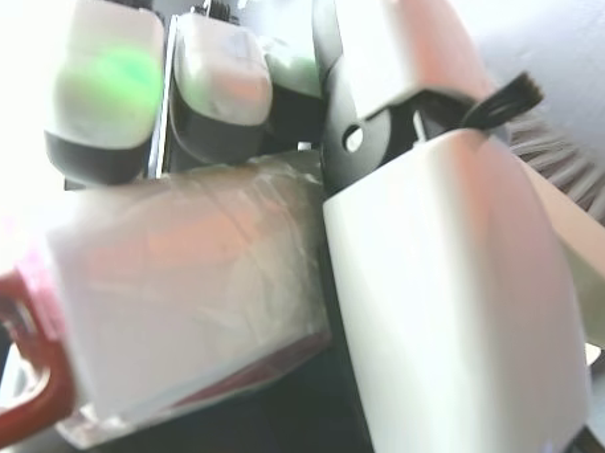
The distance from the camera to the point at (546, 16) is 19.2 centimetres.
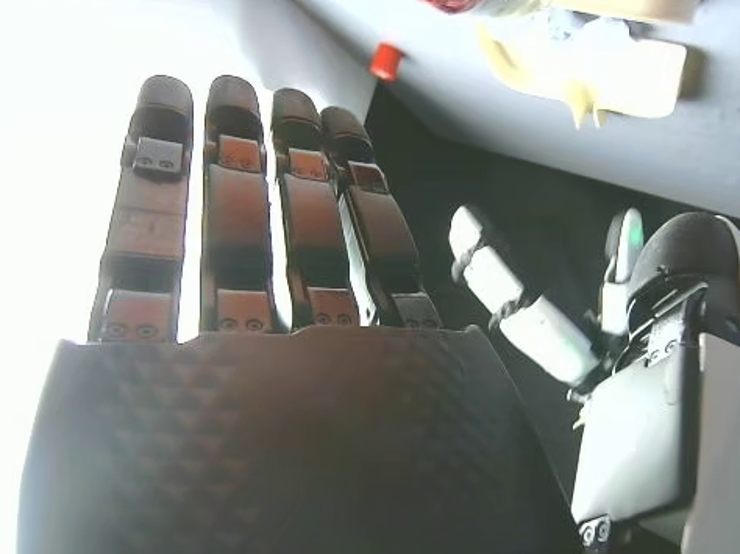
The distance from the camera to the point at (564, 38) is 38.9 centimetres.
